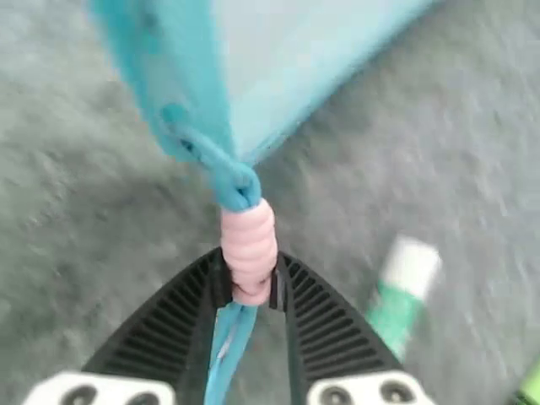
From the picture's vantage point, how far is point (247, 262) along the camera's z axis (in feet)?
0.401

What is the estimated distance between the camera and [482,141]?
0.637ft

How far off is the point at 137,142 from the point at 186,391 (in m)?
0.107

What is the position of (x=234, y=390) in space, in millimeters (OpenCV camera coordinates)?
(-18, 78, 159)

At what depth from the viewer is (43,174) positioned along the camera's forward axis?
14.7cm

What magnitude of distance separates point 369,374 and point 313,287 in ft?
0.111

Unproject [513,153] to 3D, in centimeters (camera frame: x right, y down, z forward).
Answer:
(12.2, -2.5, 19.9)

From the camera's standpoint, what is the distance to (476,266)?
189 mm

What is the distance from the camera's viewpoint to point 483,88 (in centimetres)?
19.7

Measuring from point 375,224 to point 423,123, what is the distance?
55 millimetres

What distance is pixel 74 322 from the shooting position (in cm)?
14.7

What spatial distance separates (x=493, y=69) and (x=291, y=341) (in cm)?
18.4

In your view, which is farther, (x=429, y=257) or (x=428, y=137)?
(x=428, y=137)

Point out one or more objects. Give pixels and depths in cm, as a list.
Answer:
- white cap [412, 263]: 16.3 cm

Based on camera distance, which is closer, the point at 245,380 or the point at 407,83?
the point at 245,380

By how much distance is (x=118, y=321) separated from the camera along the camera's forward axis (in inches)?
5.91

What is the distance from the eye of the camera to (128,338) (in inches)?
3.45
